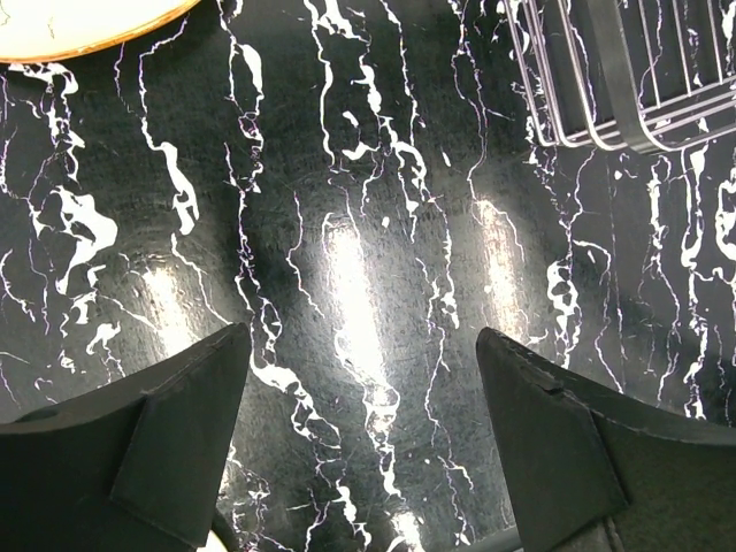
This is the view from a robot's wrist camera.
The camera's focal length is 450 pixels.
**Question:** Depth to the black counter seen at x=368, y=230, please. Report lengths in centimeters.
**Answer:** 29.2 cm

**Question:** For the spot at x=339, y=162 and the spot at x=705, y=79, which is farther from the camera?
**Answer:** the spot at x=705, y=79

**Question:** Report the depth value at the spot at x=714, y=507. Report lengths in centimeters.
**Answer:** 5.4 cm

